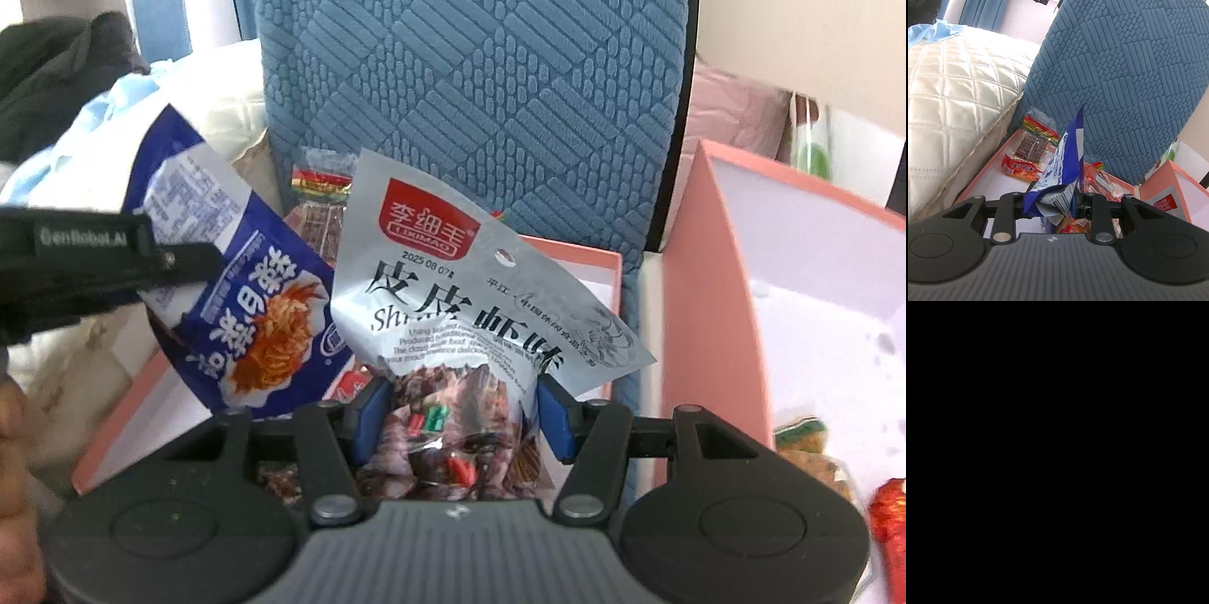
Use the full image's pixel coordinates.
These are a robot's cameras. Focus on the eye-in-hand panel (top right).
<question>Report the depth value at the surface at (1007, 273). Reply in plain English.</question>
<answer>4.2 centimetres from the camera.</answer>
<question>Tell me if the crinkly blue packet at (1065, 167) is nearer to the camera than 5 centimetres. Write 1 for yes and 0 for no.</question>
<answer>0</answer>
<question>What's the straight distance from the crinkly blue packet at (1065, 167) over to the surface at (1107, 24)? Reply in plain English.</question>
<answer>I'd say 29.6 centimetres.</answer>
